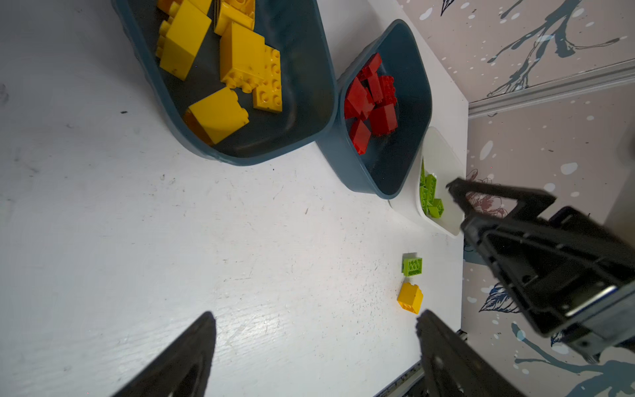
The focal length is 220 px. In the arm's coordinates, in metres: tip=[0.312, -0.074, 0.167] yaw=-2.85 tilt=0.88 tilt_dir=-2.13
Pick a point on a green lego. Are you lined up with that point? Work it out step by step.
Green lego: pixel (413, 263)
Spot straight below the gripper: (201, 260)
Offset right in the image ≈ 0.407 m
Offset up in the image ≈ -0.063 m
Image right, in the arm's axes = (cos(yaw), sin(yaw)) = (cos(-2.85), sin(-2.85)) = (-0.958, -0.287)
Image up, in the arm's axes = (-sin(yaw), cos(yaw)) = (0.287, -0.958)
Move = offset right × image right + offset up × image up = 0.407 × (-0.958, -0.287) + (-0.063) × (0.287, -0.958) = (-0.408, -0.056) m
Target = tip + move = (0.312, -0.074) + (-0.408, -0.056) = (-0.096, -0.130) m
Distance to move = √((-0.408)² + (-0.056)²) = 0.412 m
Lined up (within 0.02 m)? 0.412 ≥ 0.02, so no
